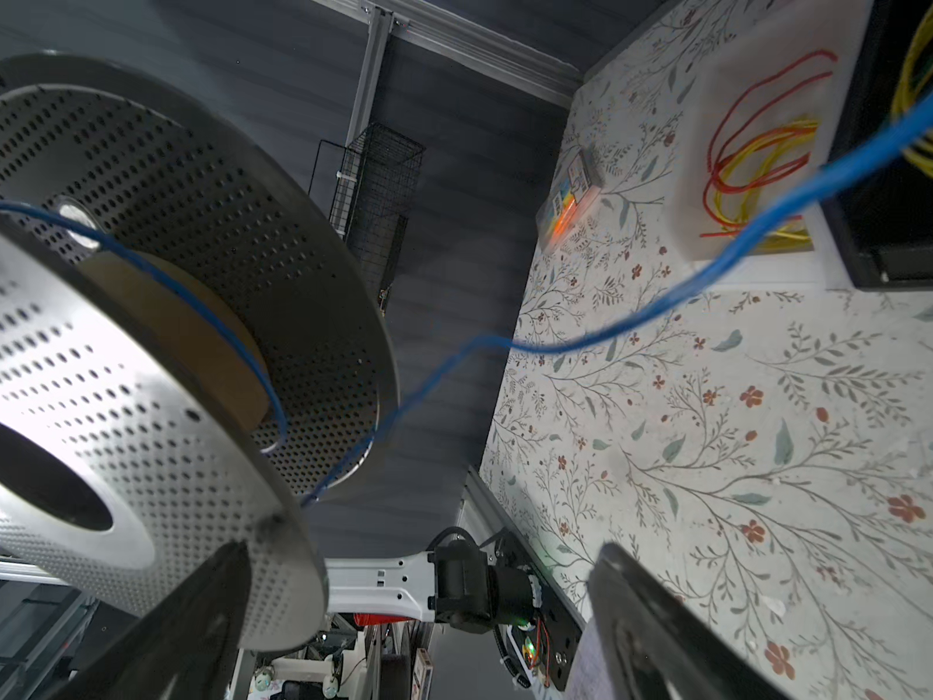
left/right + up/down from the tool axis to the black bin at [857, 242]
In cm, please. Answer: Needs 25.5 centimetres right and 3.3 centimetres up to point at the black bin at [857, 242].
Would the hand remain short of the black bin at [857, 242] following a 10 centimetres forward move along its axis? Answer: yes
